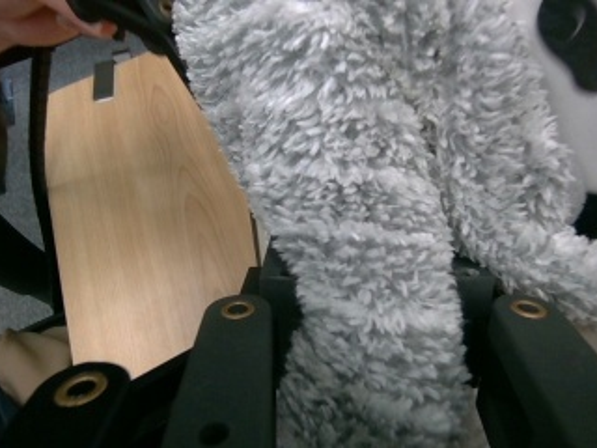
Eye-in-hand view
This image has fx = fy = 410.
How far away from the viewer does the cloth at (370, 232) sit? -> Looks like 0.07 m.
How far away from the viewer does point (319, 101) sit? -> Looks like 0.07 m.
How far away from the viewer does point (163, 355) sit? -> Looks like 0.32 m.
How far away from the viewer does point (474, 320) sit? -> Looks like 0.08 m.
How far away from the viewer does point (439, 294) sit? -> Looks like 0.07 m.
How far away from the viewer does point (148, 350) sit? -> Looks like 0.32 m.
